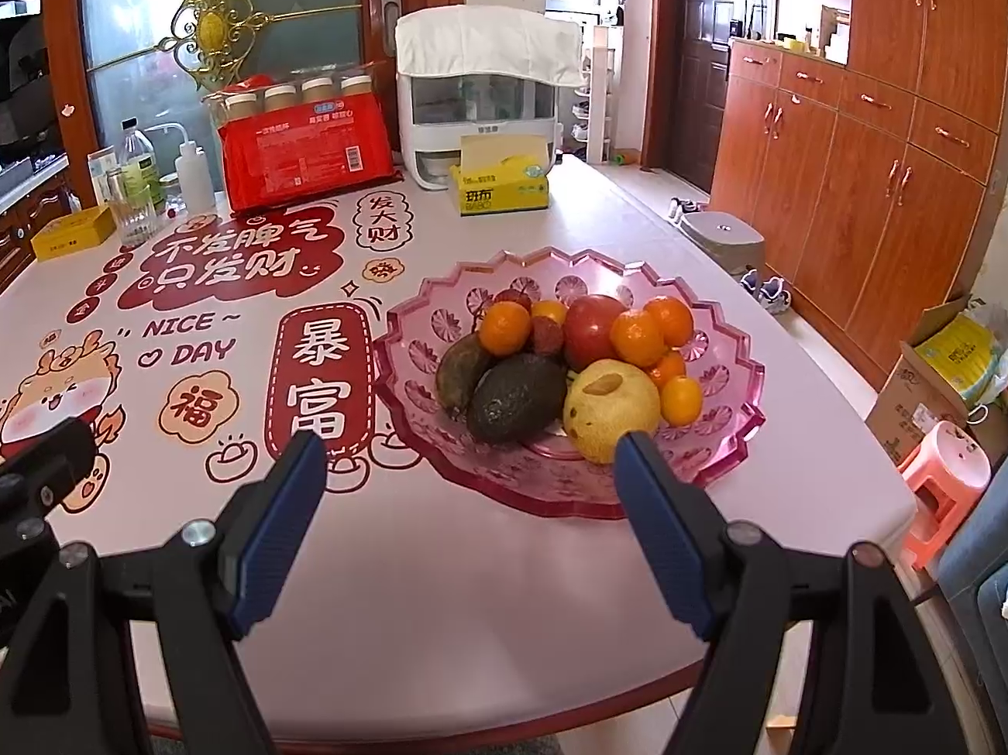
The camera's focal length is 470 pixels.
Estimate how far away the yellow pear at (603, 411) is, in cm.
30.6
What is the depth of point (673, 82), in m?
2.893
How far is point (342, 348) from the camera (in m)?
0.431
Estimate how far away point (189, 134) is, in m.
0.788
